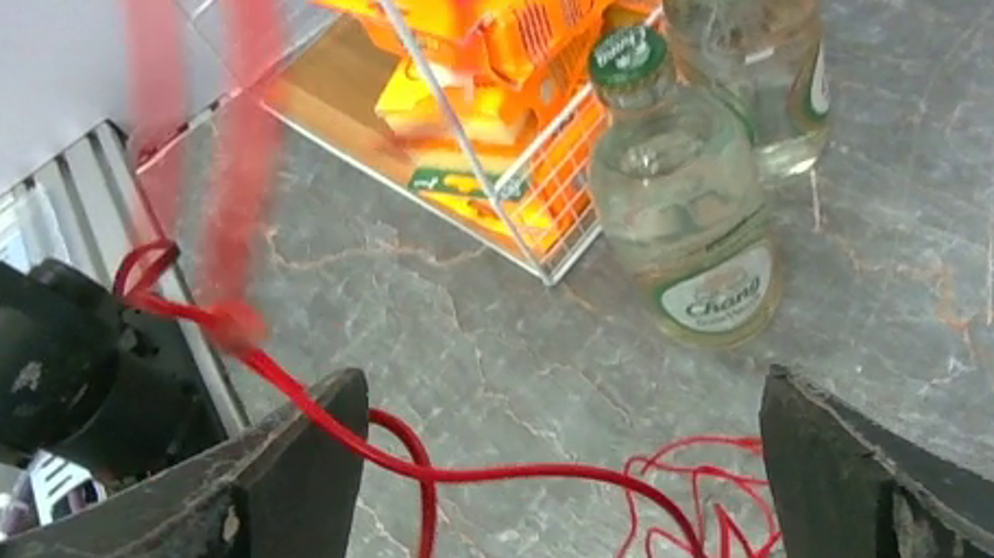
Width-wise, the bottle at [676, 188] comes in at 61 mm.
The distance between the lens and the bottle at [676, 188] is 306 mm.
